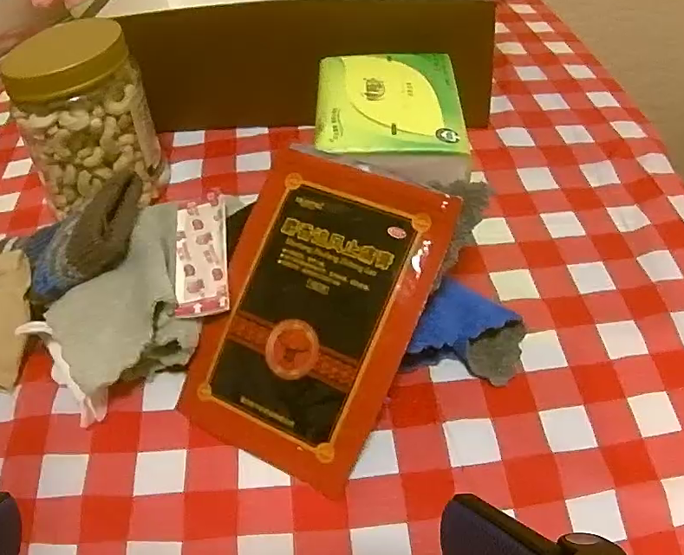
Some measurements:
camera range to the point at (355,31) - 18.9 inches.
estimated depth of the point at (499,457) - 12.6 inches.
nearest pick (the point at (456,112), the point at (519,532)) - The point at (519,532).
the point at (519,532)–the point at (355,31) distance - 17.2 inches.
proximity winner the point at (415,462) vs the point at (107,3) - The point at (415,462).
